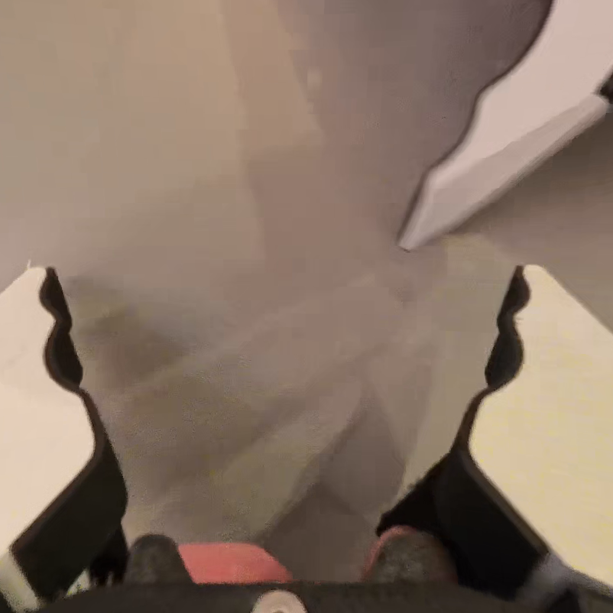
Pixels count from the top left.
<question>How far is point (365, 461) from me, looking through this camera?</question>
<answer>6 inches.</answer>
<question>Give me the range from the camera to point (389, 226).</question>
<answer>6 inches.</answer>
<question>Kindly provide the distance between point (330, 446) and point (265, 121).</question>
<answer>4 inches.</answer>
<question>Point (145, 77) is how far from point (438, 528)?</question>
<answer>7 inches.</answer>
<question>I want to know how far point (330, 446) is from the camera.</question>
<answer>6 inches.</answer>
